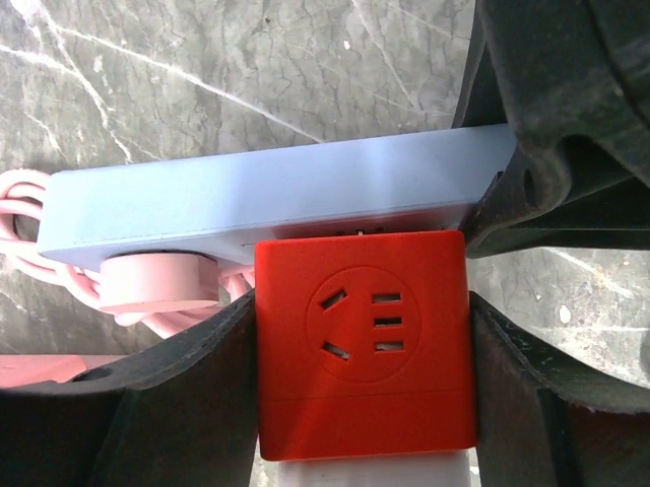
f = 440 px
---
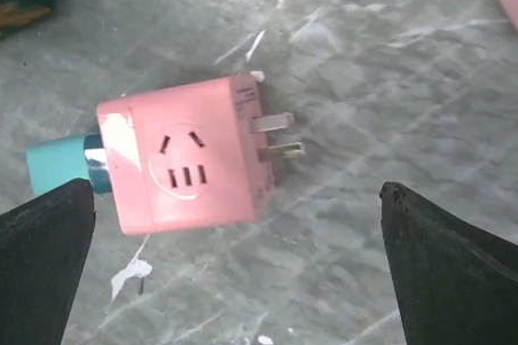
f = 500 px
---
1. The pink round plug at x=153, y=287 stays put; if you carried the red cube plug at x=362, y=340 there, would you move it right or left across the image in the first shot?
left
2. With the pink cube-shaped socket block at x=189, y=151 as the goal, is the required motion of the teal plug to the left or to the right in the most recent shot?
right
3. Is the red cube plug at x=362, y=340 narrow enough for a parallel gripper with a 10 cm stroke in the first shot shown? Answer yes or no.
yes
